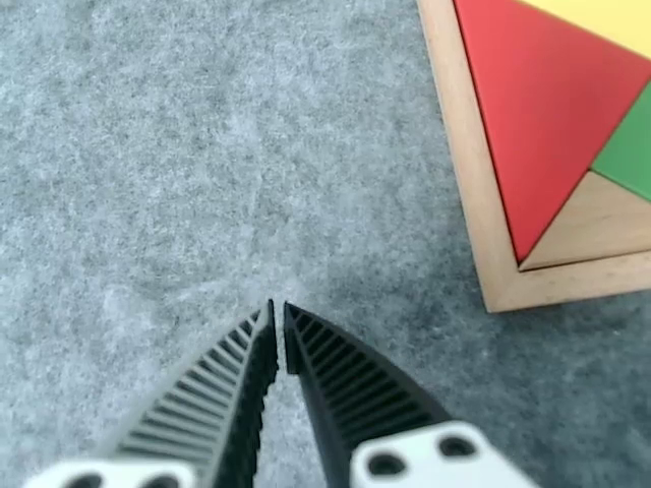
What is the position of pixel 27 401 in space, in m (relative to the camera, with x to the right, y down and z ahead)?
(-0.107, 0.056, 0.166)

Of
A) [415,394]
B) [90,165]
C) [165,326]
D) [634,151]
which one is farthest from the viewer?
[90,165]

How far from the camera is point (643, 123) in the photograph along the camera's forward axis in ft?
0.398

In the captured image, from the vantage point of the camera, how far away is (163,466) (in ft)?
0.235

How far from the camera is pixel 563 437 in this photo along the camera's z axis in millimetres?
122

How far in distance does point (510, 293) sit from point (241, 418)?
0.257 feet

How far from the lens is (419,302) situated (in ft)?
0.450

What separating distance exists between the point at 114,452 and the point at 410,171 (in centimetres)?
10.9

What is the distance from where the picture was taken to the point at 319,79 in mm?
158

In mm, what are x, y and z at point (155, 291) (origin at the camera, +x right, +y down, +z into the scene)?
(-59, 15, 160)

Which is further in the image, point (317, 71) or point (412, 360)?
point (317, 71)

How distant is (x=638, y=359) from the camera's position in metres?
0.121

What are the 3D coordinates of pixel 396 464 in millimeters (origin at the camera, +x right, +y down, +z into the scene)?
(11, 34, 72)

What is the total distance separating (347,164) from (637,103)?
3.21 inches

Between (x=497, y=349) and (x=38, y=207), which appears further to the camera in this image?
(x=38, y=207)

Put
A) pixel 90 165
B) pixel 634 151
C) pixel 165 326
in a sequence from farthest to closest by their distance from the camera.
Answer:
pixel 90 165 → pixel 165 326 → pixel 634 151

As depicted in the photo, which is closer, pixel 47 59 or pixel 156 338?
pixel 156 338

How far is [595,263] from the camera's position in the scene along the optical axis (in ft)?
0.396

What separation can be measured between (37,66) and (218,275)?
0.126 m

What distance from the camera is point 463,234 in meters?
0.137

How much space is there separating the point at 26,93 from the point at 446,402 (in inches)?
7.95

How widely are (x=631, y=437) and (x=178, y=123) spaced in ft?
0.562

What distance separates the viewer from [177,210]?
6.44 inches
